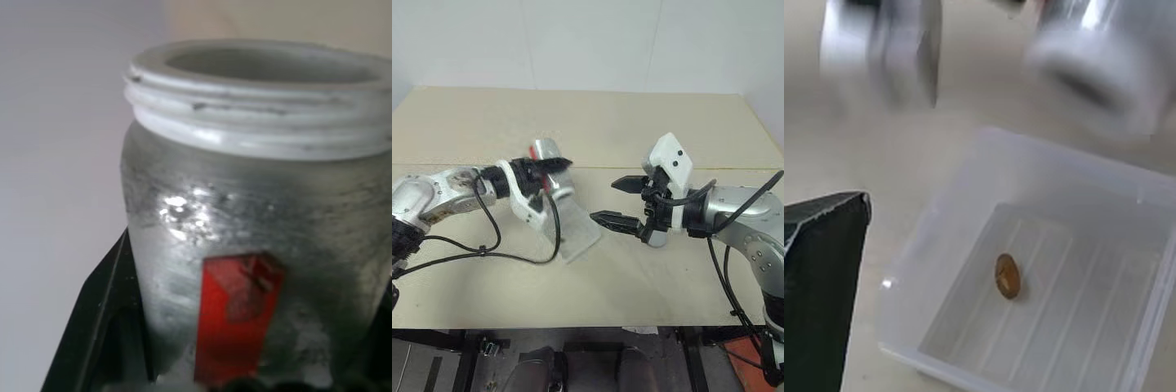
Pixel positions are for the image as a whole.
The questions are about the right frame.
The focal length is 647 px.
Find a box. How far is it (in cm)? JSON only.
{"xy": [1141, 195], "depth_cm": 30.2}
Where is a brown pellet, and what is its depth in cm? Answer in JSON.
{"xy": [1006, 276], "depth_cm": 27.5}
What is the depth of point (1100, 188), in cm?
30.6
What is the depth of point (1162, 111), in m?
0.205
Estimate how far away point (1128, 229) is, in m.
0.293
